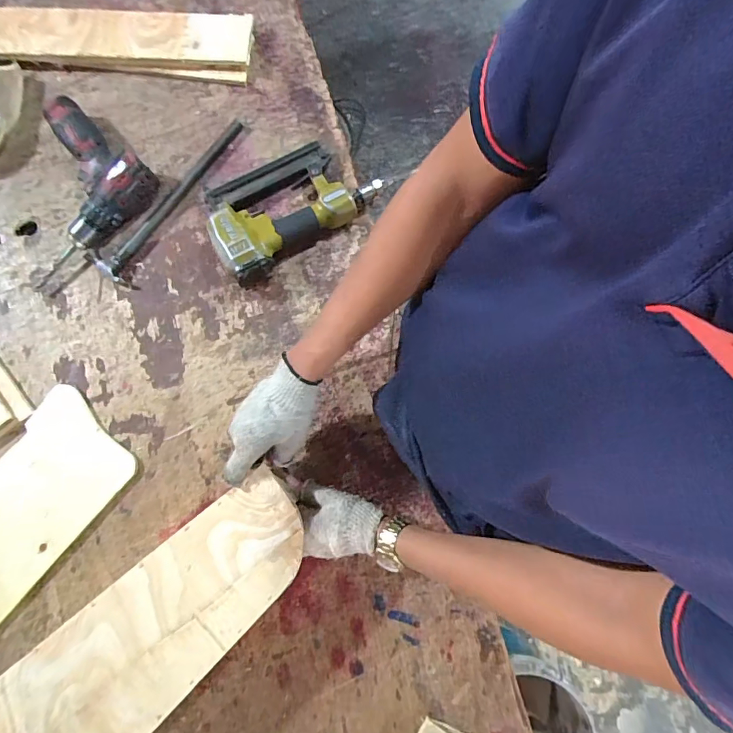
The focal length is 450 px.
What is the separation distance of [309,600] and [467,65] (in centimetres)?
159.4

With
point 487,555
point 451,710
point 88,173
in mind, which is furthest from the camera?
point 88,173

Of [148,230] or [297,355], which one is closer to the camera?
[297,355]

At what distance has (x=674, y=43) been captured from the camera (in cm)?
16.8

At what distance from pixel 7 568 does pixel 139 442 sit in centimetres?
20.5

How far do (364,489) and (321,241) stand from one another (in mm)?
353

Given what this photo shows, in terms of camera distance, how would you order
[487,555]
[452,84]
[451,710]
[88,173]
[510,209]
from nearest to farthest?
[510,209], [487,555], [451,710], [88,173], [452,84]

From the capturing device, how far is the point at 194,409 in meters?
0.610

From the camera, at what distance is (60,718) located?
0.462m

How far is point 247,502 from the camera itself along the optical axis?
0.503 meters

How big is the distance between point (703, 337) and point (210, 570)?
496mm

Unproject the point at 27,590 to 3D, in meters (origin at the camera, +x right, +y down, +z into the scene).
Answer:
(-0.421, 0.278, 0.559)

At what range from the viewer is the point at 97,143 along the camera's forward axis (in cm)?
64.0

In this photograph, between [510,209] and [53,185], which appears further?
[53,185]

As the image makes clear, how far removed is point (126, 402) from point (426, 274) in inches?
17.64

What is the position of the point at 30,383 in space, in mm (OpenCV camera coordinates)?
(-459, 23, 615)

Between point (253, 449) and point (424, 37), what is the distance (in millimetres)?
1578

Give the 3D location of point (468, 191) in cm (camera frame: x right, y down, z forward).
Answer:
(8.4, -14.5, 37.2)

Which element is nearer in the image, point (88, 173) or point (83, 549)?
point (83, 549)

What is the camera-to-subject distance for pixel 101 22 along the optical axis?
67.8 centimetres

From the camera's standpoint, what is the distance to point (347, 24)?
4.936 ft

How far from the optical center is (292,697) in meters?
0.549

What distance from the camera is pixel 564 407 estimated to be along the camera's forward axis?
26.3 centimetres
